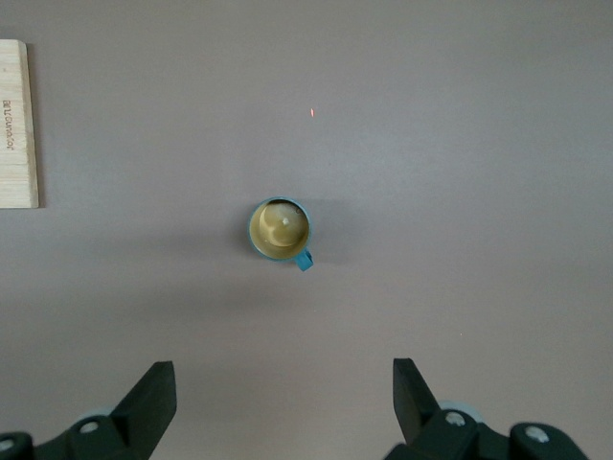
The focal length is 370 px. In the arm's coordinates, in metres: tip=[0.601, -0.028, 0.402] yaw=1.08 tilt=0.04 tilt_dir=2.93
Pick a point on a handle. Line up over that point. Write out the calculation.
Handle: at (303, 259)
Where the gripper would land: (301, 252)
Error right in the image: about 0.002 m
Error up in the image: about -0.009 m
Image right, in the arm's axes = (cos(yaw), sin(yaw)) = (cos(1.08), sin(1.08)) = (0.471, 0.882)
Image up, in the arm's axes = (-sin(yaw), cos(yaw)) = (-0.882, 0.471)
Move = error right * image right + error up * image up = 0.002 * (0.471, 0.882) + (-0.009) * (-0.882, 0.471) = (0.009, -0.002) m
Goal = tip + move = (0.601, -0.028) + (0.009, -0.002) = (0.610, -0.030) m
Distance to move = sqrt(0.009^2 + (-0.002)^2) = 0.009 m
Lined up already (within 0.02 m)? 0.009 < 0.02, so yes
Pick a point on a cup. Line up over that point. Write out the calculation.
Cup: at (280, 222)
Where the gripper would land: (301, 252)
Error right in the image: about -0.033 m
Error up in the image: about 0.041 m
Image right, in the arm's axes = (cos(yaw), sin(yaw)) = (cos(1.08), sin(1.08)) = (0.471, 0.882)
Image up, in the arm's axes = (-sin(yaw), cos(yaw)) = (-0.882, 0.471)
Move = error right * image right + error up * image up = -0.033 * (0.471, 0.882) + 0.041 * (-0.882, 0.471) = (-0.052, -0.010) m
Goal = tip + move = (0.601, -0.028) + (-0.052, -0.010) = (0.549, -0.038) m
Distance to move = sqrt((-0.052)^2 + (-0.010)^2) = 0.053 m
Lined up already (within 0.02 m)? 0.053 >= 0.02, so no
